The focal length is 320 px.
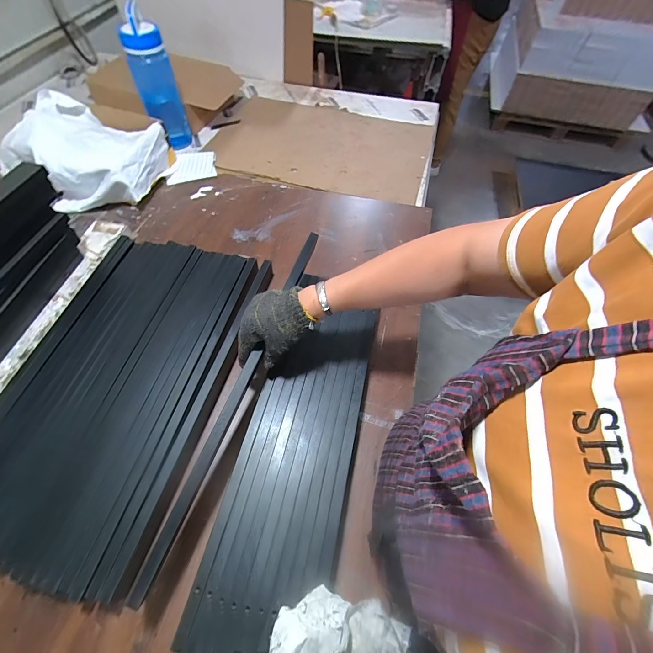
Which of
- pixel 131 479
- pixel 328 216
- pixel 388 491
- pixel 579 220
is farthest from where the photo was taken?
pixel 328 216

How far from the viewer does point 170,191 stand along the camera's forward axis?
2.712ft

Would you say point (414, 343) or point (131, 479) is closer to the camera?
point (131, 479)

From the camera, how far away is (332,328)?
54.8 centimetres

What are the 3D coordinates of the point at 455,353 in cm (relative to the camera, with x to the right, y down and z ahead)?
(66.3, 15.0, 167.4)

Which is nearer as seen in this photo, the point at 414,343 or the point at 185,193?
the point at 414,343

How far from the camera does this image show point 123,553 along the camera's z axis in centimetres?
36.6

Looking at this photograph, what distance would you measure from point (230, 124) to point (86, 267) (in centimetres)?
74.0

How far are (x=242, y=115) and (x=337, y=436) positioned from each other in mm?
1119

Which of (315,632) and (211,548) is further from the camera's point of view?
(211,548)

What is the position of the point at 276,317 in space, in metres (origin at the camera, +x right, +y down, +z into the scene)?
(-0.070, -0.010, 0.427)

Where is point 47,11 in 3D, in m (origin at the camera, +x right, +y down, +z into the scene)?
(-0.950, -1.065, 1.081)

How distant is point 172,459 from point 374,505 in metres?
0.302

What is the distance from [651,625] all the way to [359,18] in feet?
7.838

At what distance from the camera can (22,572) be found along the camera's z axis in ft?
1.134

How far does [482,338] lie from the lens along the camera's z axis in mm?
1689

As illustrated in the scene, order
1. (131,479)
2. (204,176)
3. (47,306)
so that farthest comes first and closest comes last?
(204,176) → (47,306) → (131,479)

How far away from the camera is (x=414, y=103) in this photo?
1.194m

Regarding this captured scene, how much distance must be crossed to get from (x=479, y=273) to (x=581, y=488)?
23.9 centimetres

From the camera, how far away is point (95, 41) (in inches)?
49.30

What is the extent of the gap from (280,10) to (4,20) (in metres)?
0.952

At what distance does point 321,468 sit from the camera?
430 mm

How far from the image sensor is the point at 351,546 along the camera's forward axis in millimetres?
404
